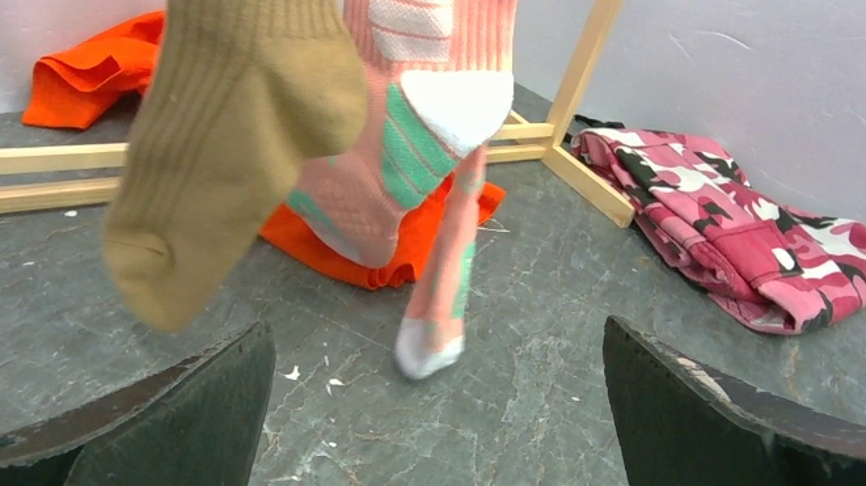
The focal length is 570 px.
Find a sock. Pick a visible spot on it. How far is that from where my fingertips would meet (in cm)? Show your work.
Where the fingertips would meet: at (437, 332), depth ≈ 14.9 cm
Sock: at (253, 108), depth ≈ 21.7 cm
Ahead = object depth - fingertip depth = 21.7 - 14.9 = 6.8 cm
Right of the fingertips ≈ -7.2 cm
Down from the fingertips ≈ -7.8 cm
Distance = √(ahead² + right² + down²) = √(6.8² + (-7.2)² + (-7.8)²) = 12.6 cm
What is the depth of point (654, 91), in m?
0.771
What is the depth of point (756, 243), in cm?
53.6
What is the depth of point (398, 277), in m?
0.418
